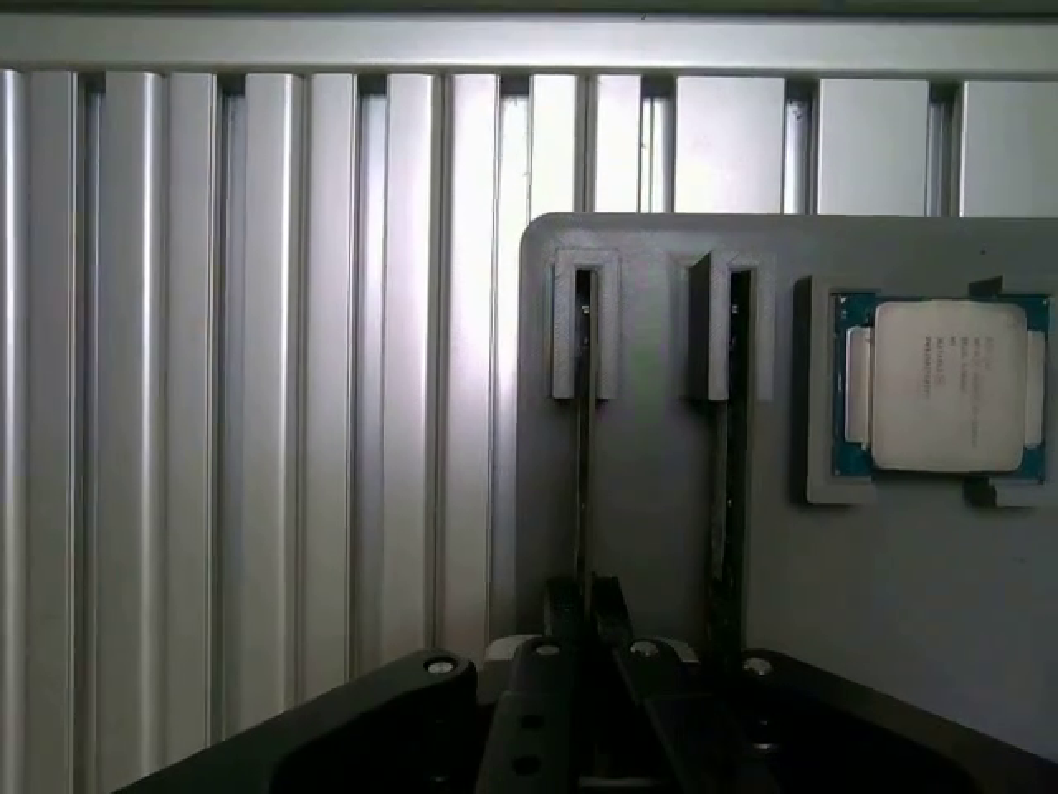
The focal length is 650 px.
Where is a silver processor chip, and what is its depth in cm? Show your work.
Pixel: (949, 401)
Opposite edges: (950, 300), (950, 472)
Apparent size = 472 - 300 = 172 px
True size: about 4.2 cm
Depth = focal length * true size / apparent size = 650 * 4.2 / 172 = 15.9 cm
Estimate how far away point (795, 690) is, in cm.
9.3
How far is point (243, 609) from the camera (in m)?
0.185
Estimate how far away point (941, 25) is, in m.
0.178
